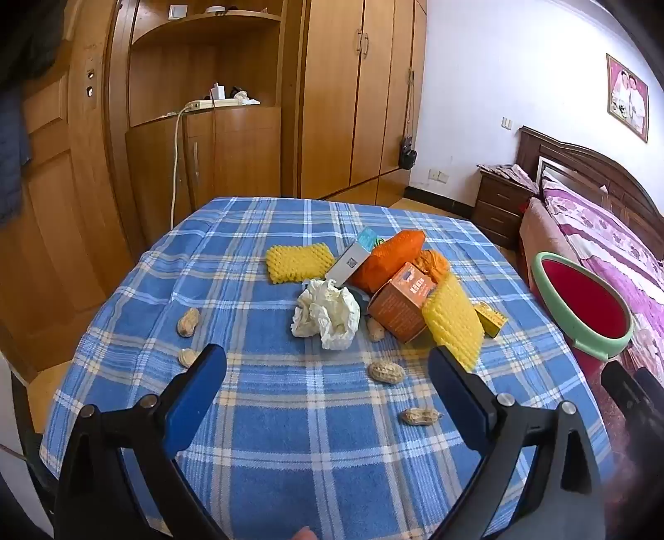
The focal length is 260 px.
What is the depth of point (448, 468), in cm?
12.6
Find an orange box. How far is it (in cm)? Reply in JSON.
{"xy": [397, 302], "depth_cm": 20.7}
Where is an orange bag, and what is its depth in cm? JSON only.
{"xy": [402, 248], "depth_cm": 22.4}
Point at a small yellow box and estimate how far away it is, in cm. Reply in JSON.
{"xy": [492, 319], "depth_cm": 22.8}
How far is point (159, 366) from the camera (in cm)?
17.1
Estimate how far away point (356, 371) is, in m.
0.196
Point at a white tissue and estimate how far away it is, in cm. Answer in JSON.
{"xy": [328, 312], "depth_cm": 20.1}
